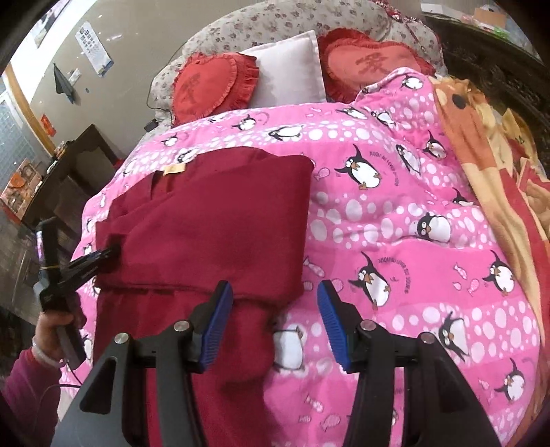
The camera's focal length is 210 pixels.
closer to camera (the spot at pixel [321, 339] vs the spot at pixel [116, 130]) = spot at pixel [321, 339]
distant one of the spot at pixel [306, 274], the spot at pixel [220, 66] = spot at pixel [220, 66]
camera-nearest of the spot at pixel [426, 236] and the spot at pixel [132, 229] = spot at pixel [426, 236]
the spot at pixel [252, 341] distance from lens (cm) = 17
